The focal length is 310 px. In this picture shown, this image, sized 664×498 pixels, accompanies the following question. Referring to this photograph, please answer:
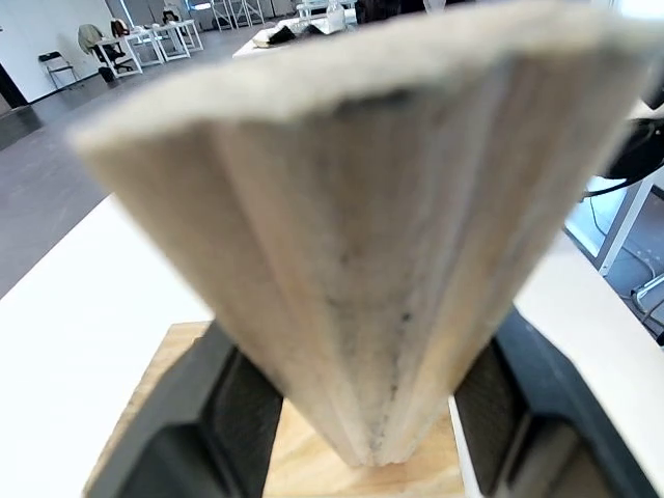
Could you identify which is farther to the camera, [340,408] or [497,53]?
[340,408]

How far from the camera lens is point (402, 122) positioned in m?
0.04

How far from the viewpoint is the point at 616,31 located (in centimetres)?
3.5

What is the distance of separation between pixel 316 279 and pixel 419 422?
5.5 cm

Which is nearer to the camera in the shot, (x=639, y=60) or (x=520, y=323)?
(x=639, y=60)

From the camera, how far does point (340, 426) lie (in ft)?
0.26

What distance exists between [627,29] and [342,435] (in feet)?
0.30

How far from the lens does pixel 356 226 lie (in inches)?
1.71

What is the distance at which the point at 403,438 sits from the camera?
8.7 cm

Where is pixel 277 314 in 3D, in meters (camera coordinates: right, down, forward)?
(-0.013, 0.009, 0.056)

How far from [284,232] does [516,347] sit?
0.05 meters

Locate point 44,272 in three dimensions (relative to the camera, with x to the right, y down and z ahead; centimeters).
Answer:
(-39.0, 0.9, 39.9)

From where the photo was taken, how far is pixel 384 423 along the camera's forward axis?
3.01 inches

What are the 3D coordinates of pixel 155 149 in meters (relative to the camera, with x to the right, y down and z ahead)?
(-0.024, -0.014, 0.039)

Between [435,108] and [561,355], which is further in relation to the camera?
[561,355]

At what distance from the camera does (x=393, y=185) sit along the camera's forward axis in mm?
41

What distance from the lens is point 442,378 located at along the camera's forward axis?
0.222ft

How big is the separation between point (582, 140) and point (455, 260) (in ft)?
0.07

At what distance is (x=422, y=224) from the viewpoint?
4.4cm

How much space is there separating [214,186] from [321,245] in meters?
0.02

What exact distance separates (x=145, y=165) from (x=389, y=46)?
0.04 m
